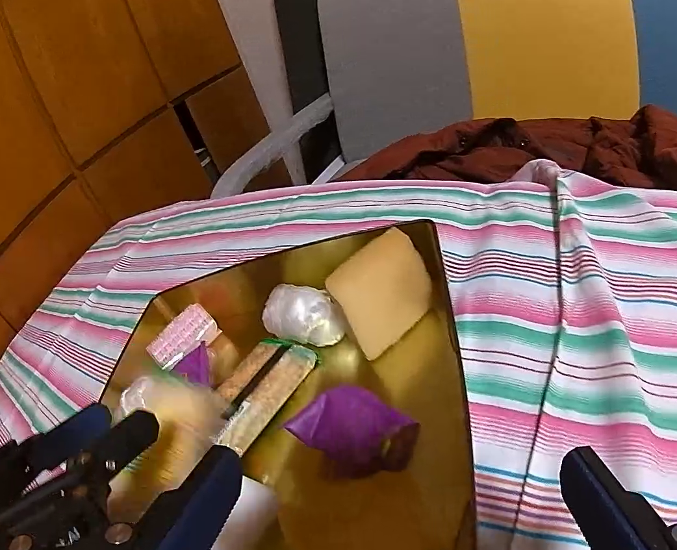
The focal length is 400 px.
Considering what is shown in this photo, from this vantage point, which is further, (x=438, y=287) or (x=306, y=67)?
(x=306, y=67)

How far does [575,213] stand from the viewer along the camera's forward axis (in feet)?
0.967

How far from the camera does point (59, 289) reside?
0.719 metres

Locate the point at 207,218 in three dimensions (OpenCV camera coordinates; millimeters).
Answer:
(-208, -93, 607)

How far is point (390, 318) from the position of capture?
0.856 ft

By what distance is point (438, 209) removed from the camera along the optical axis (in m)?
0.390

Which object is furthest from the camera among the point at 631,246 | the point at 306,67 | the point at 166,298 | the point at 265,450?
the point at 306,67

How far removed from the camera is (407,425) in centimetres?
21.6

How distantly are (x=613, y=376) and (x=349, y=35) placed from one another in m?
0.994

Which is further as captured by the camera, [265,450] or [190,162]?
[190,162]

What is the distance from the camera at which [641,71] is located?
0.569m

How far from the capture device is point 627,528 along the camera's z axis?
57 mm

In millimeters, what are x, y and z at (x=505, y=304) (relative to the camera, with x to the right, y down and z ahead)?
(117, 19, 264)

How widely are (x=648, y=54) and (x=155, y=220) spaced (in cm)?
104.1

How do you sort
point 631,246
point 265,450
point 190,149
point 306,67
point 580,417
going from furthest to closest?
point 190,149
point 306,67
point 631,246
point 265,450
point 580,417

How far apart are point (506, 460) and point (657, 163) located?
0.549 meters

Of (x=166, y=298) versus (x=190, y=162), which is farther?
(x=190, y=162)

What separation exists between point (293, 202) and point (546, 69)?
2.049 ft

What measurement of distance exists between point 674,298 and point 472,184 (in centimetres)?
25.2

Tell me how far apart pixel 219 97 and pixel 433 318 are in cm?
131.6

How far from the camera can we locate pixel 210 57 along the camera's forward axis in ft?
4.060

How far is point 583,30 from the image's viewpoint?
59.9 cm

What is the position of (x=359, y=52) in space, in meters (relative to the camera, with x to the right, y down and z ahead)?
(0.032, -0.571, 0.908)
